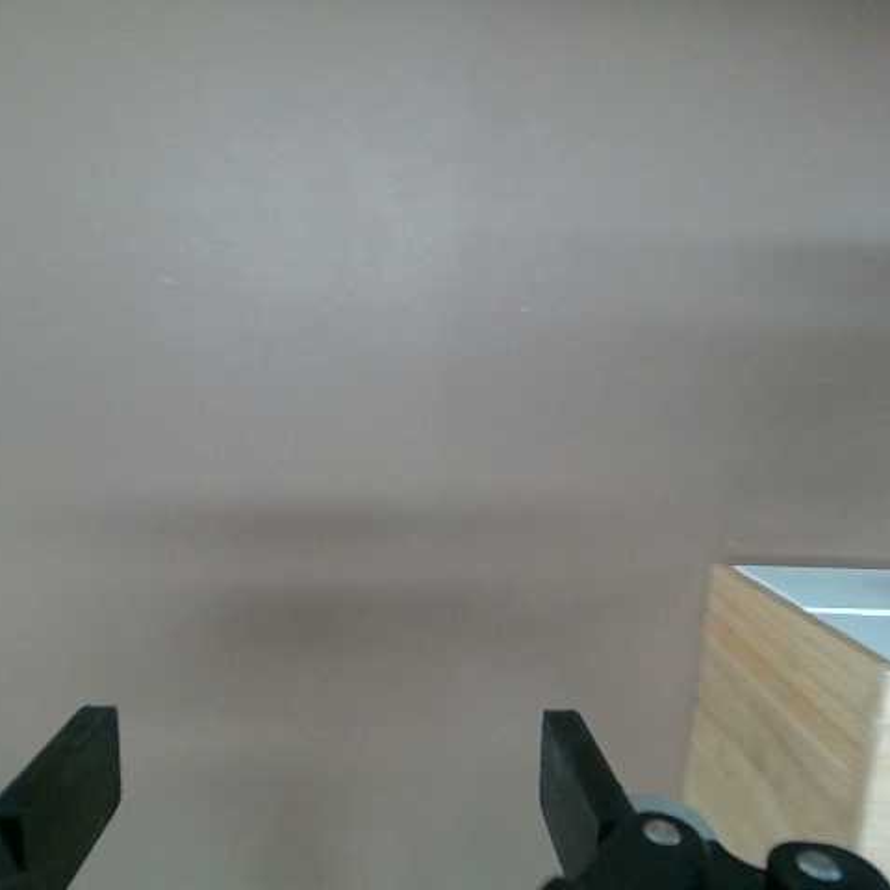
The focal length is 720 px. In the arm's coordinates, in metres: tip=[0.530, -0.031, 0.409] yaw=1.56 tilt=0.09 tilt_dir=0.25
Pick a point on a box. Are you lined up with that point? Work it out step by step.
Box: at (809, 744)
Spot straight below the gripper: (353, 440)
Offset right in the picture ≈ 0.298 m
Offset up in the picture ≈ -0.187 m
Picture right, in the arm's axes = (cos(yaw), sin(yaw)) = (cos(1.56), sin(1.56)) = (0.011, 1.000)
Picture up, in the arm's axes = (-sin(yaw), cos(yaw)) = (-1.000, 0.011)
Move = offset right · picture right + offset up · picture up = 0.298 · (0.011, 1.000) + (-0.187) · (-1.000, 0.011) = (0.190, 0.296) m
Goal = tip + move = (0.530, -0.031) + (0.190, 0.296) = (0.720, 0.265) m
Distance to move = √(0.190² + 0.296²) = 0.352 m
Lined up (within 0.02 m)? 0.352 ≥ 0.02, so no
